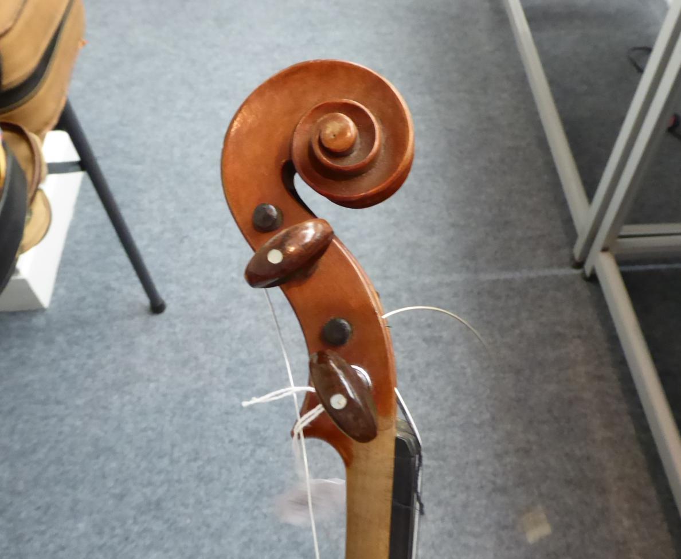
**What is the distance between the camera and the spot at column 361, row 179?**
268 millimeters.

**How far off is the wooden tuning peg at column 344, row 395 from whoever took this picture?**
241 millimeters.

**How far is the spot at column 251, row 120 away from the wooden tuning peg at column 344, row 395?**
92 millimeters.

